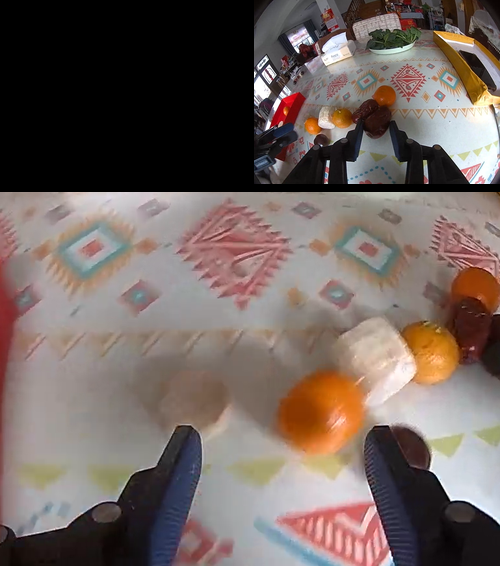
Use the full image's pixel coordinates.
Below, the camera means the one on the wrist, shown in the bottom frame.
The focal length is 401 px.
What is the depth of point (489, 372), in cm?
21.5
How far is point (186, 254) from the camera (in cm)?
23.8
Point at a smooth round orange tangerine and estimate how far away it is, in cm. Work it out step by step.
Pixel: (321, 411)
Edge pixels: (290, 445), (355, 379)
Size in pixels = sqrt((355 - 290)^2 + (445 - 379)^2) = 93 px
Real size ≈ 3.6 cm
Distance from the camera = focal length * real size / size in pixels = 401 * 3.6 / 93 = 15.5 cm
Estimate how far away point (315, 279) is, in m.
0.241
